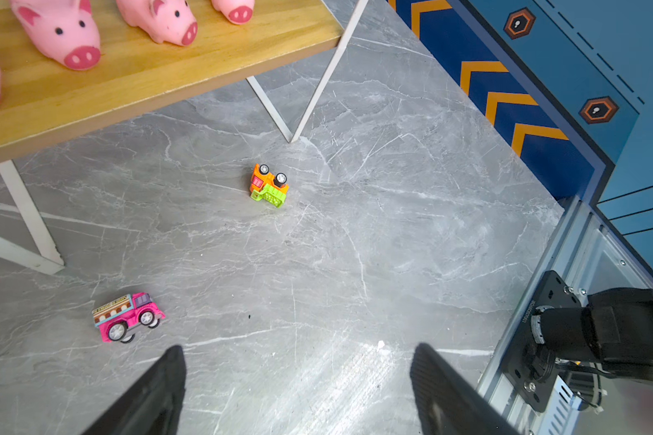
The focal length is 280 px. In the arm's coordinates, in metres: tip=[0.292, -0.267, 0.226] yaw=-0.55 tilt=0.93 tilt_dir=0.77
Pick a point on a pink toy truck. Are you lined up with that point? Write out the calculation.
Pink toy truck: at (127, 317)
Going straight down, the gripper lands at: (232, 345)
Error right in the image ≈ -0.093 m
Error up in the image ≈ 0.022 m
Image right, in the arm's axes = (cos(yaw), sin(yaw)) = (cos(-0.55), sin(-0.55)) = (0.853, -0.523)
Image up, in the arm's axes = (-sin(yaw), cos(yaw)) = (0.523, 0.853)
Move = error right * image right + error up * image up = -0.093 * (0.853, -0.523) + 0.022 * (0.523, 0.853) = (-0.068, 0.067) m
Goal = tip + move = (0.292, -0.267) + (-0.068, 0.067) = (0.224, -0.200) m
Length of the move = sqrt((-0.068)^2 + 0.067^2) = 0.095 m
Lined up (within 0.02 m)? 0.095 >= 0.02, so no
